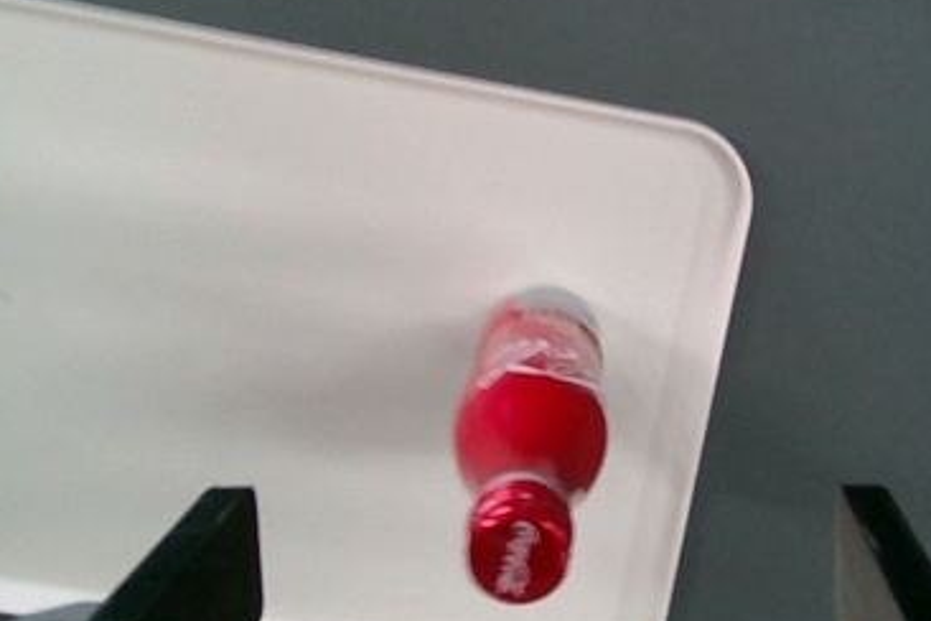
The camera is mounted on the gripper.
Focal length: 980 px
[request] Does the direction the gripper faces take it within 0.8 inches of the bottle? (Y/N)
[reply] N
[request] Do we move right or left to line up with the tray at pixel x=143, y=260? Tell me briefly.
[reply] From what I can see, left.
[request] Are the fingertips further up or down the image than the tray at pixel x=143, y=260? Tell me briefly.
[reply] In the image, the fingertips appear further down.
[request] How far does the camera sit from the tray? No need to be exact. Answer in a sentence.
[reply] The tray sits about 16 inches away.
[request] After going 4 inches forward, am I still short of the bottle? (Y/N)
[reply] Y
